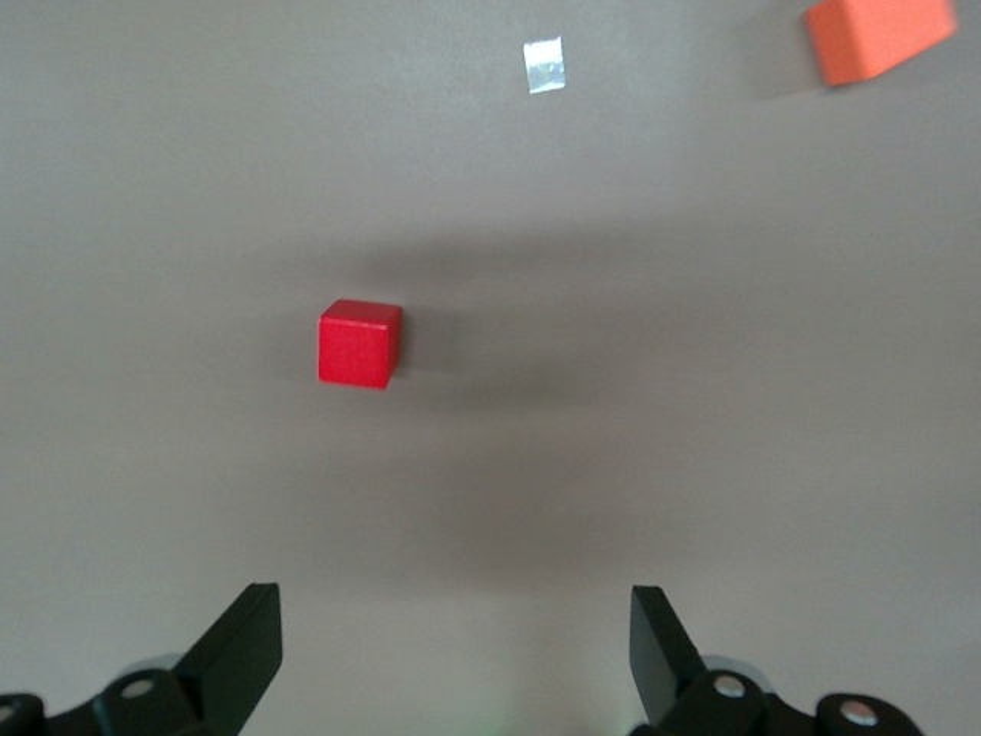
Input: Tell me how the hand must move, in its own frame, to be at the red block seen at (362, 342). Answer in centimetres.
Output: left 8.2 cm / up 6.2 cm / forward 25.3 cm
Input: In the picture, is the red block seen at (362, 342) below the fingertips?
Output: no
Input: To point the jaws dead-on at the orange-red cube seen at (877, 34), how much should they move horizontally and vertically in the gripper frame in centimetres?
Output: right 22.7 cm / up 24.0 cm
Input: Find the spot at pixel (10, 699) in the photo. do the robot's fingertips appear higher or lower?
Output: higher
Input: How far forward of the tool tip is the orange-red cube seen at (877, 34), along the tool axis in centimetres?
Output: 19.3 cm
